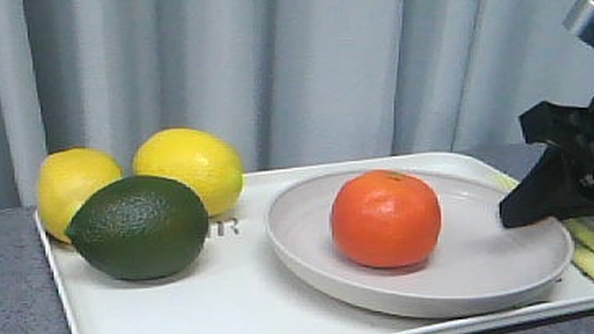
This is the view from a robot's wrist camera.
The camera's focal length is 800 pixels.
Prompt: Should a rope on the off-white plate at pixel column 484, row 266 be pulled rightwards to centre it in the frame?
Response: no

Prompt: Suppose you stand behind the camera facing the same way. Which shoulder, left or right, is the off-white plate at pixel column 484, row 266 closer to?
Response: right

